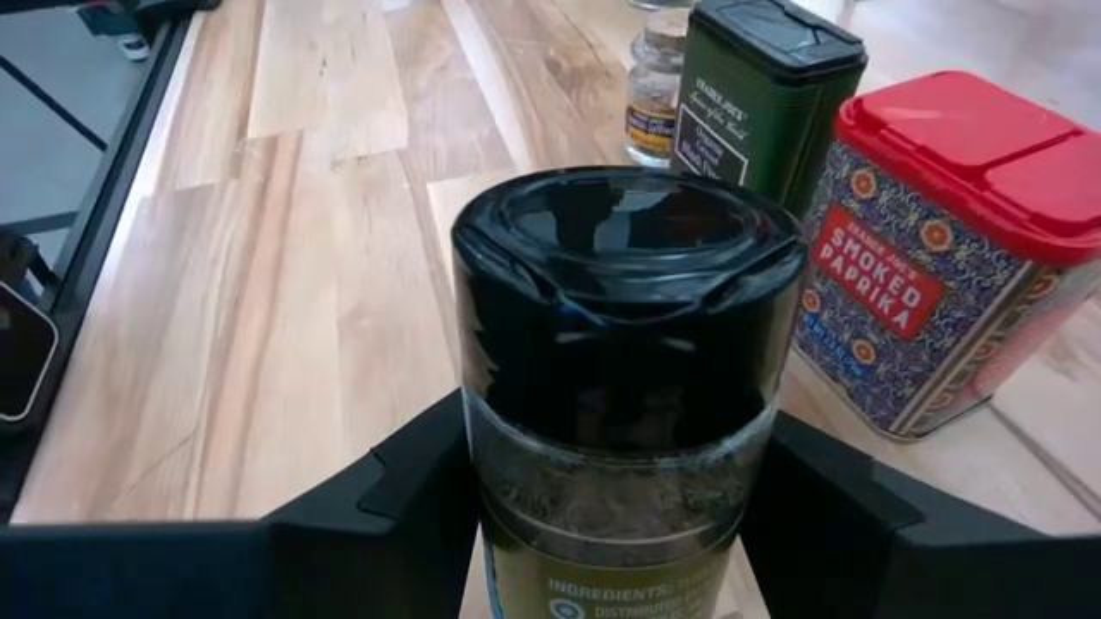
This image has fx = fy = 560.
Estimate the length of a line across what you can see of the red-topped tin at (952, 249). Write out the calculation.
Actual size ≈ 9.6 cm
Endpoints: (893, 433), (1004, 89)
Apparent size = √((1004 − 893)² + (433 − 89)²) = 361 px
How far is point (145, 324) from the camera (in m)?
0.212
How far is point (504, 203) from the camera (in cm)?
7.5
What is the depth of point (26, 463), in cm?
17.4
